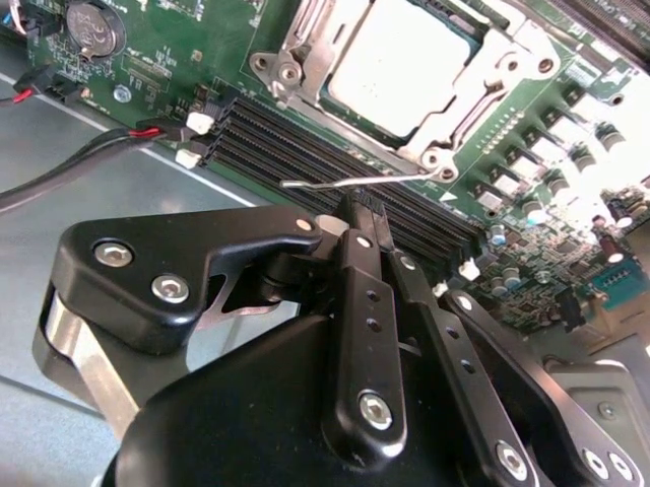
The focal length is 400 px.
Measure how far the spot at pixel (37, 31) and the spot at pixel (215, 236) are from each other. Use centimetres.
13.9
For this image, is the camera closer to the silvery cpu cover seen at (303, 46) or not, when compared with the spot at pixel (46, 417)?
No.
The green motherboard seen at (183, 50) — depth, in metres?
0.166
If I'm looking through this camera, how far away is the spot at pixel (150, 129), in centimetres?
16.7
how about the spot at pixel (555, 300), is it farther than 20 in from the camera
No.
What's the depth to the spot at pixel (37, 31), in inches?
6.3
